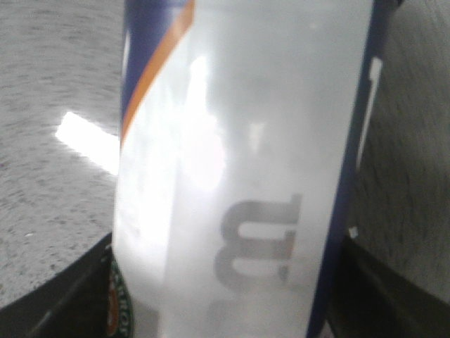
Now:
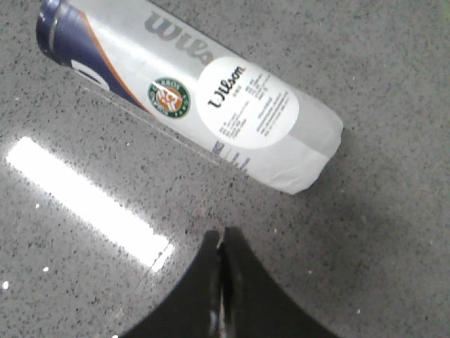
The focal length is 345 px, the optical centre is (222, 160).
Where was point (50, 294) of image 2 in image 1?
out of view
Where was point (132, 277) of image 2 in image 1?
out of view
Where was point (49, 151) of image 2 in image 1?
out of view
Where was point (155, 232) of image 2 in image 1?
out of view
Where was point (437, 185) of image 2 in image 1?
out of view
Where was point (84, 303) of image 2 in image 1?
out of view
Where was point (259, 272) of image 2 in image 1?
on the gripper
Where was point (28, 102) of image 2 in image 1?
out of view
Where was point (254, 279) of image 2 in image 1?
on the gripper
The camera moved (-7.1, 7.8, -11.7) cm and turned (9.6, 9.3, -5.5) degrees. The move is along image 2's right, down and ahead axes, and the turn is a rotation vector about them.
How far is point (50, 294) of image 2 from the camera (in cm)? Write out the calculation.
Match in image 1: out of view, so can't triangulate
Estimated depth ≈ 27.7 cm
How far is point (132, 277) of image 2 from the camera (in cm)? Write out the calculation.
Match in image 1: out of view, so can't triangulate
Estimated depth ≈ 28.2 cm
